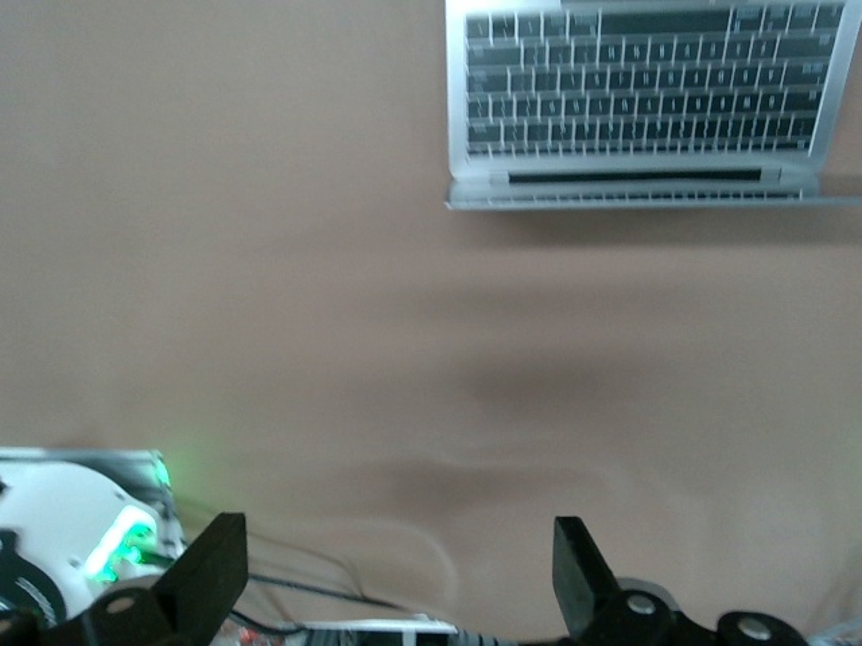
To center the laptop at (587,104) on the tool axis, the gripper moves 0.13 meters to the right and 0.22 meters up.
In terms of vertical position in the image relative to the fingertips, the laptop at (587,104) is further up.
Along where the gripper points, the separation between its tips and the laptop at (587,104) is 0.26 meters.
